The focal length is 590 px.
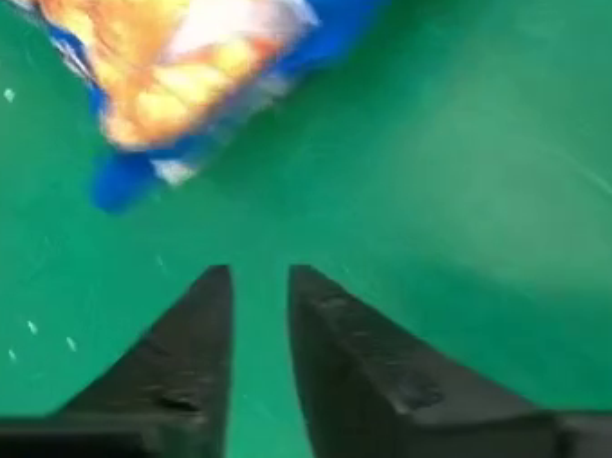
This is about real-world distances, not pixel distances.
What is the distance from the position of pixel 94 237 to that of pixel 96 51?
70 millimetres

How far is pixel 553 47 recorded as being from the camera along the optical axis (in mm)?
126

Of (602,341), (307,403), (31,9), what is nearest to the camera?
(307,403)

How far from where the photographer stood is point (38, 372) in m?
0.209

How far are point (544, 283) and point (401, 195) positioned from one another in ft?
0.114

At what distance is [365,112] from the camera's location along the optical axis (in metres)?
0.147

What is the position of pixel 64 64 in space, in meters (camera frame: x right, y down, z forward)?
(-0.092, -0.063, 0.211)

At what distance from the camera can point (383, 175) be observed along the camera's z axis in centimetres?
14.4

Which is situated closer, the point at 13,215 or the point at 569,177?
the point at 569,177

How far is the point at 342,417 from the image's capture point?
0.263 ft

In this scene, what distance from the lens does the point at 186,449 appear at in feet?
0.158

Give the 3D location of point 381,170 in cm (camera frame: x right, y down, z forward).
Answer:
(1.7, -1.4, 14.4)

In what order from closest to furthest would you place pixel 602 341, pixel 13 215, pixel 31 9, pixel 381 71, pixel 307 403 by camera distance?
pixel 307 403, pixel 602 341, pixel 381 71, pixel 31 9, pixel 13 215

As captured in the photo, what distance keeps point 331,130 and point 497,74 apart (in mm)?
40

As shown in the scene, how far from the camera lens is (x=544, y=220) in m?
0.126

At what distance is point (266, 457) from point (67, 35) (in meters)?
0.128

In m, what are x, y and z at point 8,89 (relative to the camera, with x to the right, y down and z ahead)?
(-0.125, -0.059, 0.230)

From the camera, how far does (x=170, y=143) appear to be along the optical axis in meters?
0.137

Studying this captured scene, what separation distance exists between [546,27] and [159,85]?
8.4 cm

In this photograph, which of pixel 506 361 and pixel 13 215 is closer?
pixel 506 361

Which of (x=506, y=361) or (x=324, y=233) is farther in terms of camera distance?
(x=324, y=233)

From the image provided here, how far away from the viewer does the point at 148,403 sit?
6.0 cm
